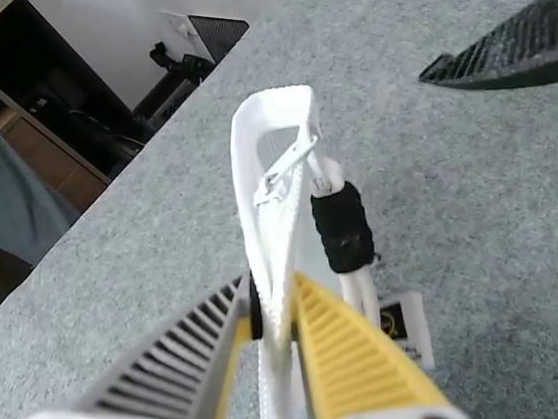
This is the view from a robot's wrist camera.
Question: Tell me the distance from the camera to the pouch at pixel [270, 237]. A rough figure will do.
Answer: Around 5 in

Question: Could you estimate how far the black-capped stick at pixel [342, 228] is from the camera? A rough figure will do.
Answer: Around 6 in

Question: How far away does the point at [483, 254] sit from the point where this was shot? A rough figure will do.
Answer: Around 14 in

